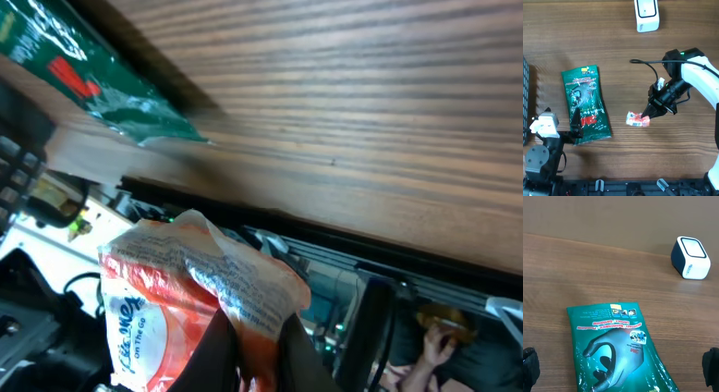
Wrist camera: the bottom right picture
object width the white barcode scanner near (692,257) = 11.5 centimeters
the green glove package near (612,345) camera distance = 26.8 centimeters
range to the white barcode scanner near (692,257) = 50.8 centimeters
